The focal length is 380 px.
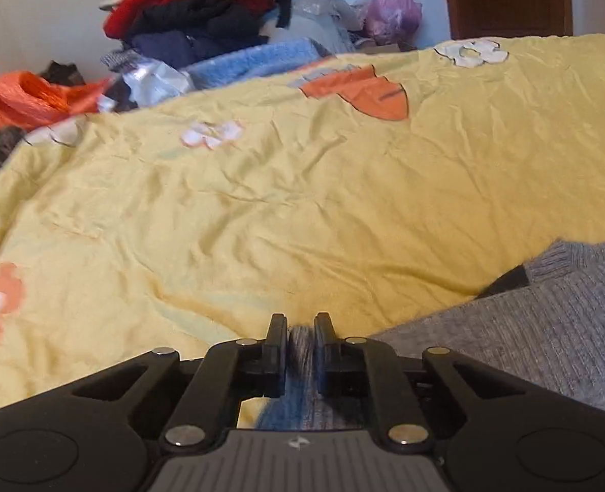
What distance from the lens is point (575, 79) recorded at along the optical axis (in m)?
0.30

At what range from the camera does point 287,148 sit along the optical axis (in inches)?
11.90

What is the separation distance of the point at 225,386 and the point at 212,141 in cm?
29.6

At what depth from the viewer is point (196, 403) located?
7.0cm

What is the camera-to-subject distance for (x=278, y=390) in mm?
96

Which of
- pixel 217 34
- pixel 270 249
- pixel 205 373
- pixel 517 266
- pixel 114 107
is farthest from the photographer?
pixel 217 34

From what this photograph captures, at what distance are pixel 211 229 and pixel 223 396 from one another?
0.18 meters

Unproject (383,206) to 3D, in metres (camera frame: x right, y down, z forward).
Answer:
(0.048, -0.023, 0.222)

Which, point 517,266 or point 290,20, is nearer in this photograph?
point 517,266

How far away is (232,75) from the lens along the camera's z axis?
0.63 meters

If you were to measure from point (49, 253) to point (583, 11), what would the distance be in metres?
2.76

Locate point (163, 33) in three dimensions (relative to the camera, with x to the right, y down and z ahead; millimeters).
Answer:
(-541, -830, 1266)

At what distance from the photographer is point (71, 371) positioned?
0.17m

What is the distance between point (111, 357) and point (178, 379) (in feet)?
0.38

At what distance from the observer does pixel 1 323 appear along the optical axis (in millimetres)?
213

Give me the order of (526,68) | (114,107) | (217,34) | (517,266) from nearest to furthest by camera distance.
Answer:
(517,266) → (526,68) → (114,107) → (217,34)

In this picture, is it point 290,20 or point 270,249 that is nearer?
point 270,249

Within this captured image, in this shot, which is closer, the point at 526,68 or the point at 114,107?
the point at 526,68

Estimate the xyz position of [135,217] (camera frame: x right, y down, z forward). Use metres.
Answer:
(-0.127, -0.022, 0.272)

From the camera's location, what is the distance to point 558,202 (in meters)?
0.19

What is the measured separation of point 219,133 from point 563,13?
2.76 meters

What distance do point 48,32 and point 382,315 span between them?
2.73 m

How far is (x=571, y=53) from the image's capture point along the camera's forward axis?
1.168ft
